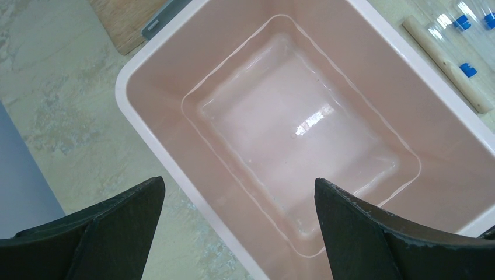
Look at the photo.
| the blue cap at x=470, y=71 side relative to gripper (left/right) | Right. |
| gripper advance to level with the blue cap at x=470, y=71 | 19.2 centimetres. |
